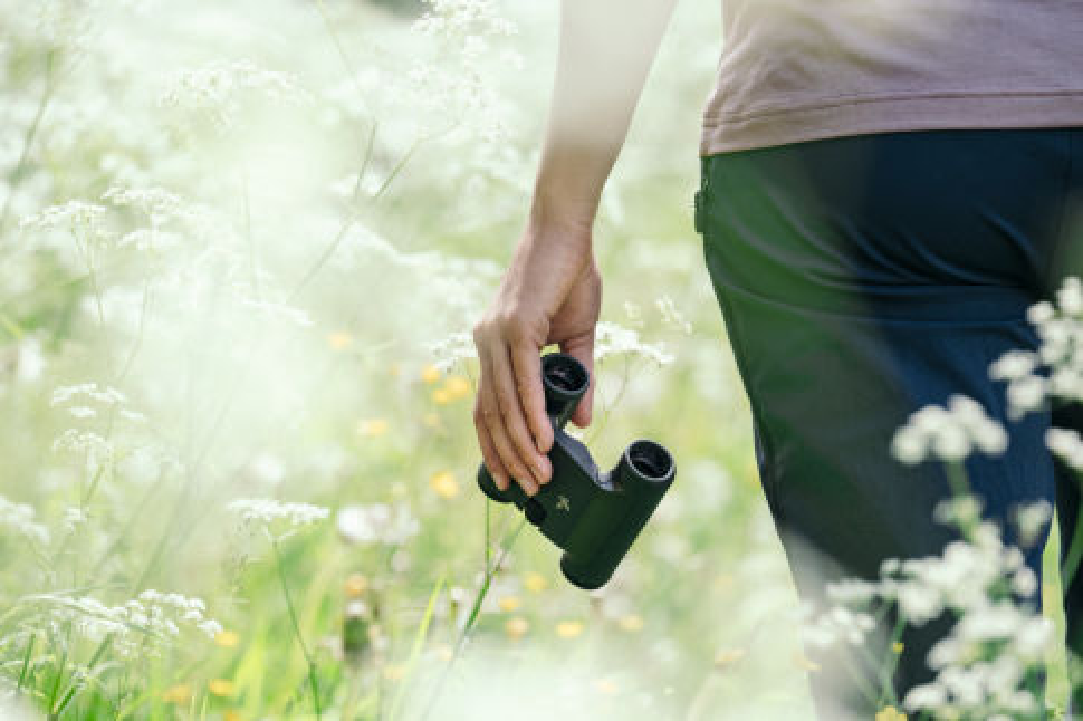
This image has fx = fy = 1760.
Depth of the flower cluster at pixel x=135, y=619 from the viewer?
92.7 cm, roughly.
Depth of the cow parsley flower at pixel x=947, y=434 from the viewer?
71.9 cm, roughly.
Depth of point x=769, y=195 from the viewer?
80.8 cm, roughly.
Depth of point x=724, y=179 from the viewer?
83.0 cm, roughly.
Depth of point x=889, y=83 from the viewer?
76.8 cm, roughly.
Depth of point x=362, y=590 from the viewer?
124.4 cm, roughly.
